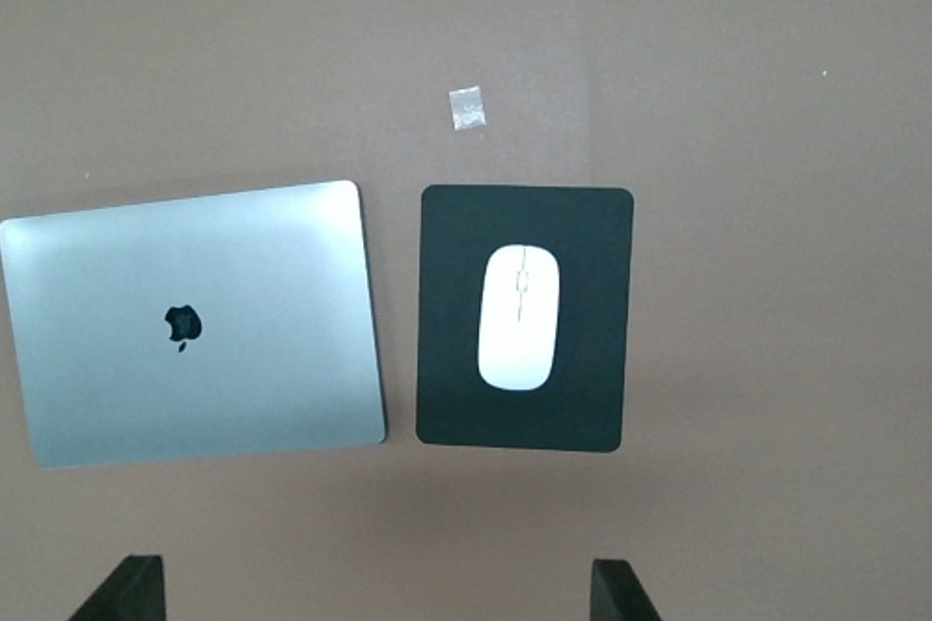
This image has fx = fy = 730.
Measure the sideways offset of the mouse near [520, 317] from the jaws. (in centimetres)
right by 8.4
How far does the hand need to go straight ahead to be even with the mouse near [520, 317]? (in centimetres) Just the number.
40.2
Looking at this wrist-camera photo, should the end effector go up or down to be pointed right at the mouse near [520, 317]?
up
